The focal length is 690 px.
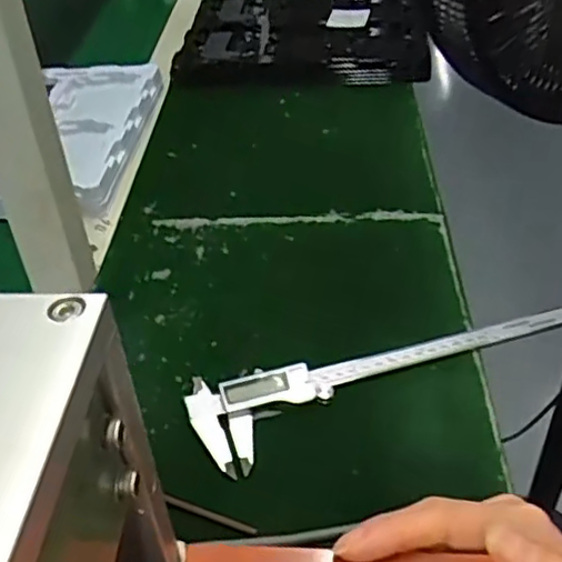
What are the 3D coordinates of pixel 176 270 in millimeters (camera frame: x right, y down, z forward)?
(-87, -9, 572)

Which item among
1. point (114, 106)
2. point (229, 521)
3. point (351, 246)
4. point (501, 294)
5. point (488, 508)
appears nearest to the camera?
point (488, 508)

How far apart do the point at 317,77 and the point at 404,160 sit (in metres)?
0.146

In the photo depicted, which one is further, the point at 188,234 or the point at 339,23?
the point at 339,23

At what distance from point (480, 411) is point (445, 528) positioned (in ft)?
0.673

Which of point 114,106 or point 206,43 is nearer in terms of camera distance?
point 114,106

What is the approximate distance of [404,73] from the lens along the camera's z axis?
82.5cm

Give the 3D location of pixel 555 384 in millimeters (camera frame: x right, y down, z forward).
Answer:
(332, 125, 851)

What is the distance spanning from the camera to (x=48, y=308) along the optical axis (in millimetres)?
184

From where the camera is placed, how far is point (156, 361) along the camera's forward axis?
19.62 inches

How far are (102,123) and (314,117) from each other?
238 mm

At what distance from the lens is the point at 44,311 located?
0.182 metres

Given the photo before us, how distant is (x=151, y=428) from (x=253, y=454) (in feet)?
0.247

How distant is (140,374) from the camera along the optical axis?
0.490 m

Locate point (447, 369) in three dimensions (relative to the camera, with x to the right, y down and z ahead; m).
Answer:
(0.115, 0.061, 0.486)

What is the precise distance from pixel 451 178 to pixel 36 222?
1.928 feet

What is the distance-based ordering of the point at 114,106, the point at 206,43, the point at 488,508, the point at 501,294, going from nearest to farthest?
1. the point at 488,508
2. the point at 114,106
3. the point at 206,43
4. the point at 501,294

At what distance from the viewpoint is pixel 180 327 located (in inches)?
20.62

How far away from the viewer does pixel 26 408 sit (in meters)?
0.158

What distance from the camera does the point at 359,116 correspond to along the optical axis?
795mm

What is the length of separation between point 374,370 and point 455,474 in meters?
0.089

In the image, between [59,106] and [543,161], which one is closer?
[59,106]

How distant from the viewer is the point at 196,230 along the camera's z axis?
0.616 m
